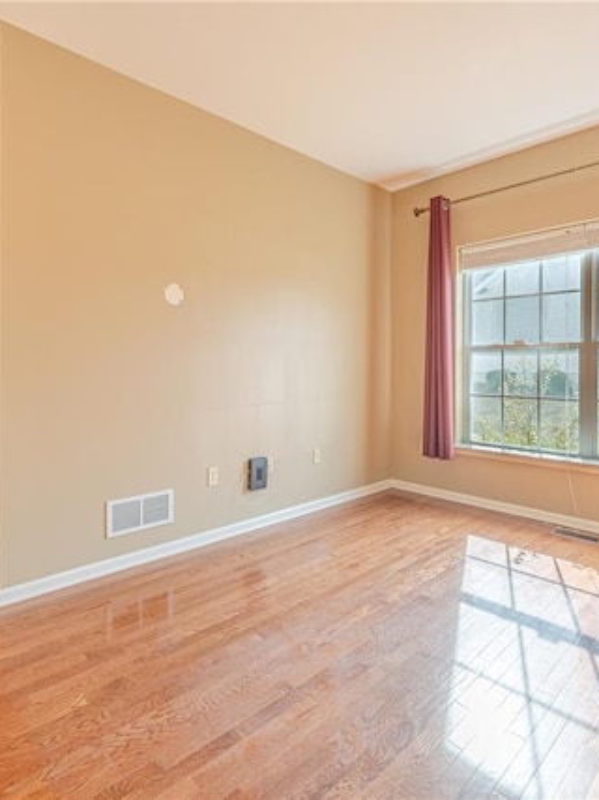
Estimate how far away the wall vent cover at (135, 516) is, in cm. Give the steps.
Endpoints: (105, 520), (174, 506)
True span ≈ 40.4 cm
Apparent span = √((174 − 105)² + (520 − 506)²) = 70 px
Focal length ≈ 510 px
Distance from the camera = focal length × true span ÷ apparent span = 510 × 40.4 ÷ 70 = 294.3 cm
